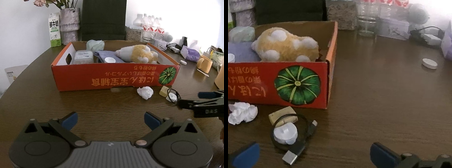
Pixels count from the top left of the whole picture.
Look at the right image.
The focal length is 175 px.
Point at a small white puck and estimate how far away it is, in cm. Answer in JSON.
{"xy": [286, 132], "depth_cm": 19.5}
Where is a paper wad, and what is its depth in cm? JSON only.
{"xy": [242, 113], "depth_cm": 21.4}
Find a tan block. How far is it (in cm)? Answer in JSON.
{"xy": [287, 112], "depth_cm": 22.0}
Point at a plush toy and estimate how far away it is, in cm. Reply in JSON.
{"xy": [287, 46], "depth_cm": 25.9}
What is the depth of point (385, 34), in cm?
51.3
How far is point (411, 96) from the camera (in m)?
0.257
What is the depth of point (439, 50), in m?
0.444
